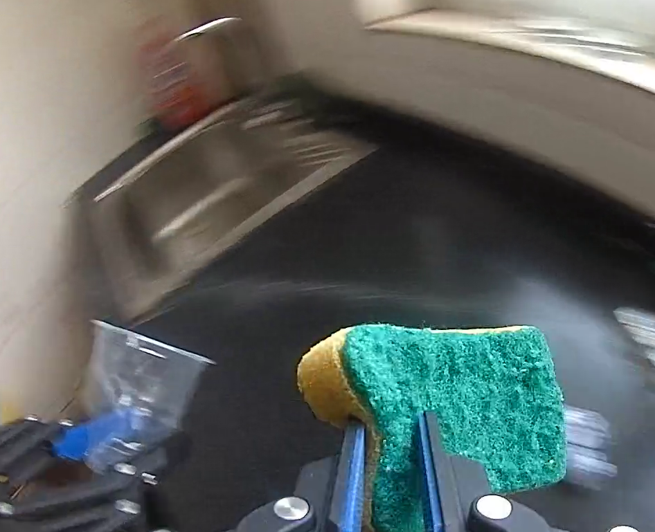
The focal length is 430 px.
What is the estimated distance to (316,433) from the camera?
12.85 inches

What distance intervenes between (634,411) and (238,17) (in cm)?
88.9

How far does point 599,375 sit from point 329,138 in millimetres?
518

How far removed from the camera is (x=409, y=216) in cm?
47.8

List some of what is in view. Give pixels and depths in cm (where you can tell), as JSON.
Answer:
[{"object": "green-and-yellow scouring sponge", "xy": [460, 397], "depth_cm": 11.9}, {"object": "cup", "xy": [141, 376]}, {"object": "bright window sill", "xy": [598, 44]}]

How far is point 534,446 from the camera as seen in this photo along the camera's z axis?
115 millimetres

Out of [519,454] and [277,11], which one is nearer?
[519,454]

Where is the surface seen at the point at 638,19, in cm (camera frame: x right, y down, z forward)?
(27.7, -25.7, 27.6)

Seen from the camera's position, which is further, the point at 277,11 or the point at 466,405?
the point at 277,11

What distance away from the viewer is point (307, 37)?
24.55 inches

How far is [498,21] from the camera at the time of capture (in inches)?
15.89

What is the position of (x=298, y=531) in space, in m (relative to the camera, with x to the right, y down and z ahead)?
(-0.007, 0.049, 0.068)

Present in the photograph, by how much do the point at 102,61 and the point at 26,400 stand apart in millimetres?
957

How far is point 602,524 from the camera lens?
20.5 cm

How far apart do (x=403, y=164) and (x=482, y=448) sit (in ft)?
1.600

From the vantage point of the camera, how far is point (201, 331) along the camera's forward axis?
44.6 centimetres

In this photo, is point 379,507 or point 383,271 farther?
point 383,271

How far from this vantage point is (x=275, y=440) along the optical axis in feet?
1.086
